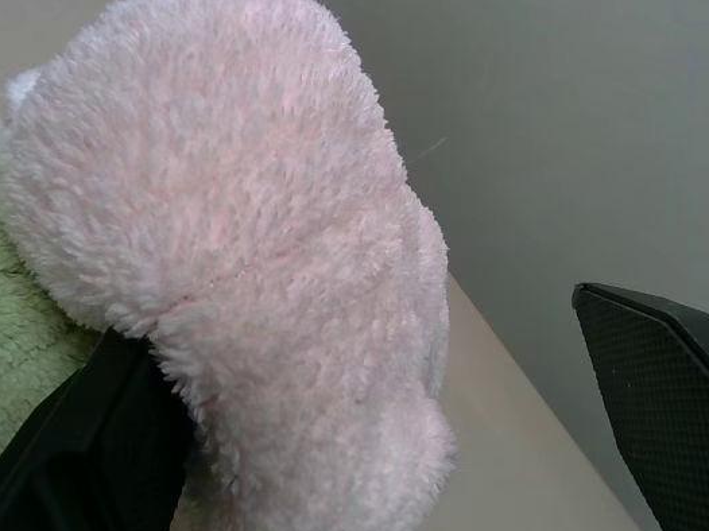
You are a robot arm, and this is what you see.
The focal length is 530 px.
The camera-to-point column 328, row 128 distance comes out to 8.2 cm.
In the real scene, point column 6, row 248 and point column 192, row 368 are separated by 4.5 cm, point to point.
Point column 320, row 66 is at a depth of 8.4 cm.
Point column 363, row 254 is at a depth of 8.0 cm.
